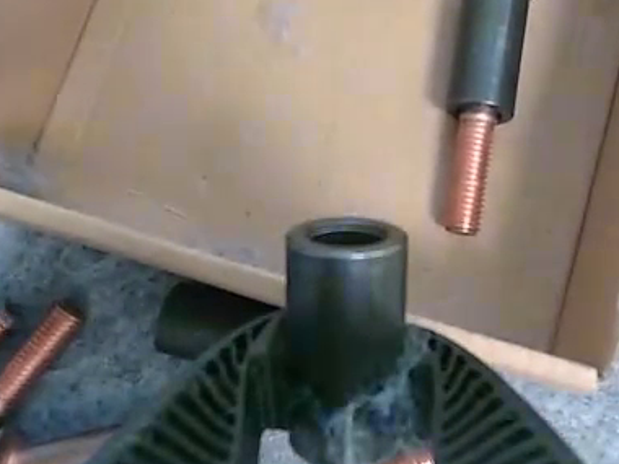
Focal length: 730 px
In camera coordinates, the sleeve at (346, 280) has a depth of 106 mm.
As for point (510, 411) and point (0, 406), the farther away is point (0, 406).
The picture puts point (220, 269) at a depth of 146 mm.
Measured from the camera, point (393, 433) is 112 mm away.
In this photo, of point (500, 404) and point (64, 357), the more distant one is point (64, 357).
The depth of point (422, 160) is 196 mm.
